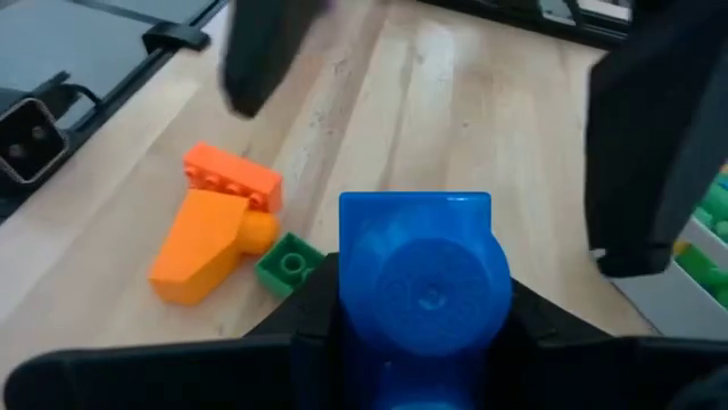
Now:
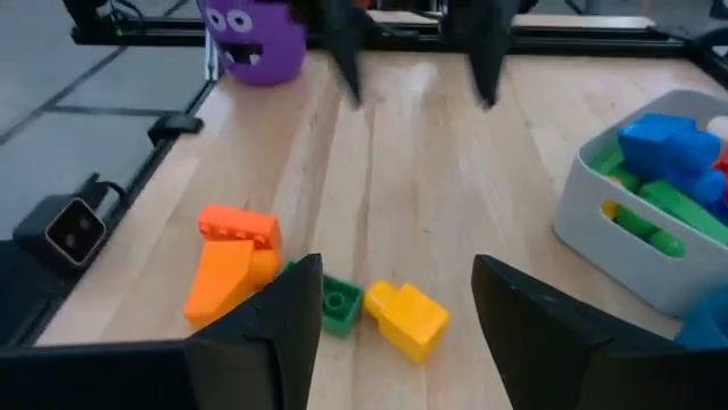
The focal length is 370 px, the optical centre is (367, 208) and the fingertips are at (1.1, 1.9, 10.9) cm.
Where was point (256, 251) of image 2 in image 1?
[250, 212]
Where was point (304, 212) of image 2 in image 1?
[313, 175]
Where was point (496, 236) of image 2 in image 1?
[528, 247]
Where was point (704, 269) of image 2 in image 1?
out of view
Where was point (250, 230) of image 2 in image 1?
[247, 185]
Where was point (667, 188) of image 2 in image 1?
out of view
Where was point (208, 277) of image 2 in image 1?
[187, 234]
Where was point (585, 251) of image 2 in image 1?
[625, 284]
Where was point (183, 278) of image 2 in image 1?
[155, 226]
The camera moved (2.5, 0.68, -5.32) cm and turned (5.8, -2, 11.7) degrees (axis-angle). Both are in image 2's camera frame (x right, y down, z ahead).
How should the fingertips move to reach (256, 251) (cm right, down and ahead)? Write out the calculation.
Match in image 1: (250, 212)
Lens distortion: small
Corrected for the turn = (250, 212) rotated by (-5.8, 2, -11.7) degrees = (270, 272)
Disparity in y = 272 - 251 = 21 px
Pixels from centre = 272 - 208 = 64 px
Depth = (focal length · move down - pixels from centre · move ahead) / disparity = (370 · 0.68 - 64 · (-5.32)) / 21 = (251.6 - (-340.48)) / 21 = 592.08 / 21 = 28.2 cm
Right of the camera = (x - centre x) · depth / focal length = (256 - 367) · 28.2 / 370 = -8.5 cm
Down from the camera = (y - centre y) · depth / focal length = (251 - 208) · 28.2 / 370 = 3.3 cm
From the fingertips = (right, down, depth) - fingertips = (-8.5, 3.3, 28.2) - (1.1, 1.9, 10.9) = (-9.6, 1.4, 17.3) cm
Would the fingertips close on that exact spot? no
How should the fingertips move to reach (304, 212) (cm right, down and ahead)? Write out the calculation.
Match in image 1: (313, 175)
Lens distortion: small
Corrected for the turn = (313, 175) rotated by (-5.8, 2, -11.7) degrees = (324, 223)
Disparity in x = 324 - 304 = 20 px
Pixels from centre = 324 - 367 = -43 px
Depth = (focal length · move right - pixels from centre · move ahead) / disparity = (370 · 2.5 - (-43) · (-5.32)) / 20 = (925 - 228.76) / 20 = 696.24 / 20 = 34.8 cm
Right of the camera = (x - centre x) · depth / focal length = (304 - 367) · 34.8 / 370 = -5.9 cm
Down from the camera = (y - centre y) · depth / focal length = (212 - 208) · 34.8 / 370 = 0.4 cm
From the fingertips = (right, down, depth) - fingertips = (-5.9, 0.4, 34.8) - (1.1, 1.9, 10.9) = (-7.0, -1.5, 23.9) cm
Would the fingertips close on that exact spot? no
